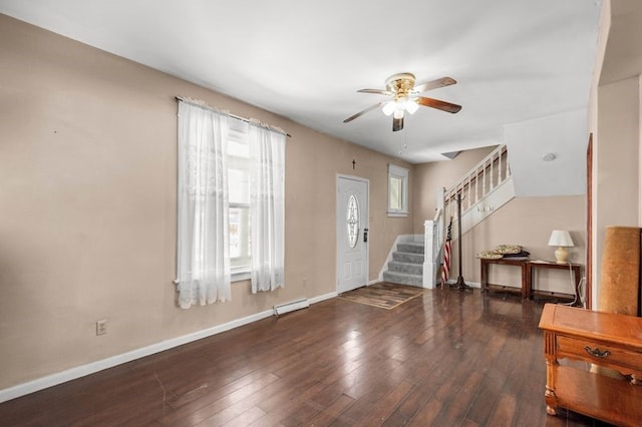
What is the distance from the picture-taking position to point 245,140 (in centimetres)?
368

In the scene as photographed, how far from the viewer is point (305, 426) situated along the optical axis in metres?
1.84

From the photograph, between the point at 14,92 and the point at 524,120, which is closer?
the point at 14,92

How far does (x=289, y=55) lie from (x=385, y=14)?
91 centimetres

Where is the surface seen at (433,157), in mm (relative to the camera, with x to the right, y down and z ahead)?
(2584, -1275, 6746)

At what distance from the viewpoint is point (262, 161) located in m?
3.76

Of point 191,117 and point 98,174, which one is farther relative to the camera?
point 191,117

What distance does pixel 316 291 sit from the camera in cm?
471

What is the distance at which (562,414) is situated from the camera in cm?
193

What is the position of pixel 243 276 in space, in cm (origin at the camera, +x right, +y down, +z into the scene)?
(-96, 77, 363)

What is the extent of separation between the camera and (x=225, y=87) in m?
3.27

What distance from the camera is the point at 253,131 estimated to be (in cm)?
371

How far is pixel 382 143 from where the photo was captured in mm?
5570

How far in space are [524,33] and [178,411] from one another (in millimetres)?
3741

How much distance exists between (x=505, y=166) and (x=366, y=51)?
14.8ft

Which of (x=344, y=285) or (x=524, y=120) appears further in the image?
(x=344, y=285)

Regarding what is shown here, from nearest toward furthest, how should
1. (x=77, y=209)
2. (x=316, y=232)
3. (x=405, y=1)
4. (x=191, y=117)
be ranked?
(x=405, y=1)
(x=77, y=209)
(x=191, y=117)
(x=316, y=232)

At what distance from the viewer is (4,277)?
2133 millimetres

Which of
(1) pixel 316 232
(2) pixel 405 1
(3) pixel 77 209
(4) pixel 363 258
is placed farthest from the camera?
(4) pixel 363 258

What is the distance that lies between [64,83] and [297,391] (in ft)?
10.1

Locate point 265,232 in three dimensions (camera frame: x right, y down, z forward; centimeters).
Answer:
(-72, 24, 379)

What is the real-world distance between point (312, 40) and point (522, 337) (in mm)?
3682

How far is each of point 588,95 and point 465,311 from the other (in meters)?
3.04
